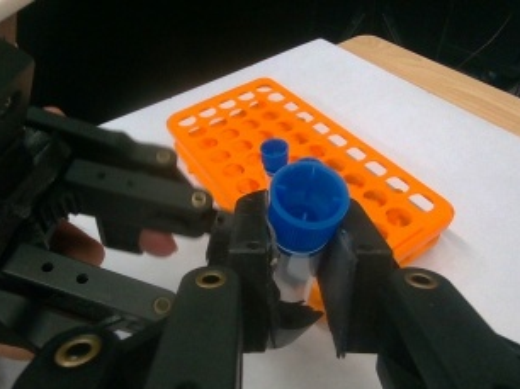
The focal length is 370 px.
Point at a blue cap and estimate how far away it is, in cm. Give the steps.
Pixel: (310, 191)
Opposite edges: (309, 160), (309, 252)
Apparent span = 252 - 160 = 92 px
Real span ≈ 2.3 cm
Depth = focal length * real span / apparent span = 370 * 2.3 / 92 = 9.2 cm
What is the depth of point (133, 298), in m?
0.10
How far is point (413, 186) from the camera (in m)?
0.27
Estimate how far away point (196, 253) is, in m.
0.31
